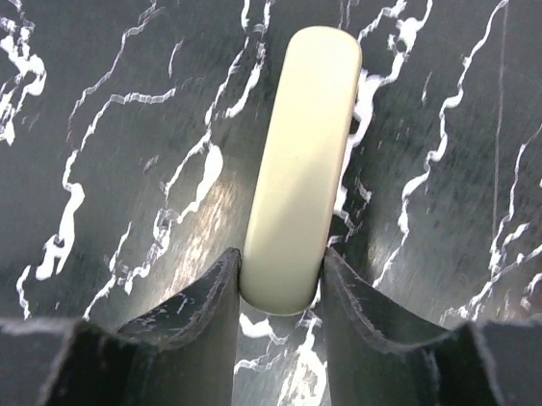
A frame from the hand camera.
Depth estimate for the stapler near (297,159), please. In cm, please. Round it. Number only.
14

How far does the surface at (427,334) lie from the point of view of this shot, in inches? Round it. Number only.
3

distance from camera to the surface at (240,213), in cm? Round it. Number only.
18

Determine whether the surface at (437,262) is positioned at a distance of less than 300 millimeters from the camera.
Yes.

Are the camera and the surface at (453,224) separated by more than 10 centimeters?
Yes.

